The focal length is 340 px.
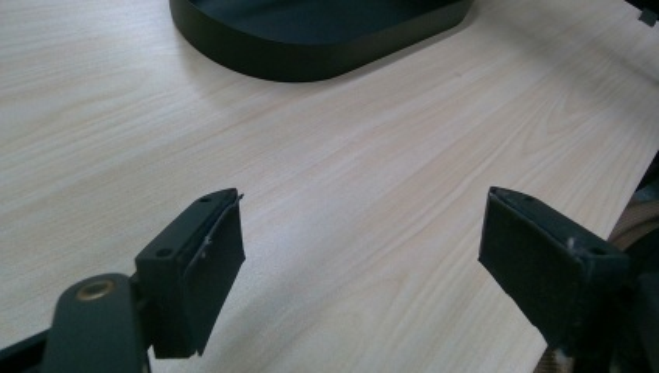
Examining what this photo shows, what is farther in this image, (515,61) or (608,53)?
(608,53)

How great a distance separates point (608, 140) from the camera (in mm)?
267

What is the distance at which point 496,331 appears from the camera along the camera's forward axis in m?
0.16

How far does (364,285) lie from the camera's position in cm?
15.7

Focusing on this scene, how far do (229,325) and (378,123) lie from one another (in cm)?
14.6

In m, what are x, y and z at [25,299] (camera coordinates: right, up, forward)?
(-0.112, -0.042, 0.124)

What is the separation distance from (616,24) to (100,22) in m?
0.54

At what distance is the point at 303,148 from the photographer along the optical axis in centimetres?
19.2

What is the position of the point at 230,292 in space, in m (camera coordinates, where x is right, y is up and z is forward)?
(-0.041, -0.045, 0.142)

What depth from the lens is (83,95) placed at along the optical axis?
0.581ft

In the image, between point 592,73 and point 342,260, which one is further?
point 592,73

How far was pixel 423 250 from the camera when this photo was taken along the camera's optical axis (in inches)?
6.85

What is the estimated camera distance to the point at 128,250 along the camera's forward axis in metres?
0.14

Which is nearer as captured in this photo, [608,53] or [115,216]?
[115,216]

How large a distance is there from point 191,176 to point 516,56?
300 mm

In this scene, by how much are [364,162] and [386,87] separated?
7.2 centimetres

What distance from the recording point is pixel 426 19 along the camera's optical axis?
0.26 metres

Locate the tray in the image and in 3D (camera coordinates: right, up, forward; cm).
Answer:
(311,53), at (-1.0, 8.0, 20.4)
